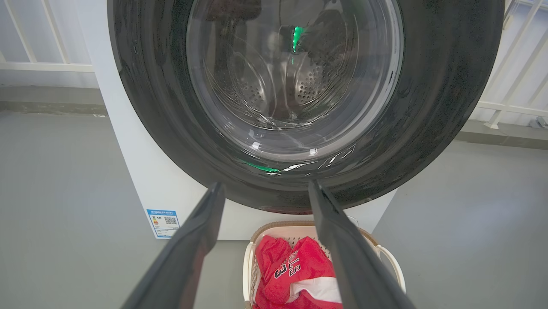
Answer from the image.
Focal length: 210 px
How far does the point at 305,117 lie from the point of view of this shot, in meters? Approx. 0.387 m.
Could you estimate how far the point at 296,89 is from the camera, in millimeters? Approx. 363 mm.
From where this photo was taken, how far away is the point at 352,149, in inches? Approx. 14.2 in.
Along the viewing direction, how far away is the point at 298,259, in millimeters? Approx. 365 mm.
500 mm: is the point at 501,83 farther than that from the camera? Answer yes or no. Yes.
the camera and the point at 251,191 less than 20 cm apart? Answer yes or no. No.
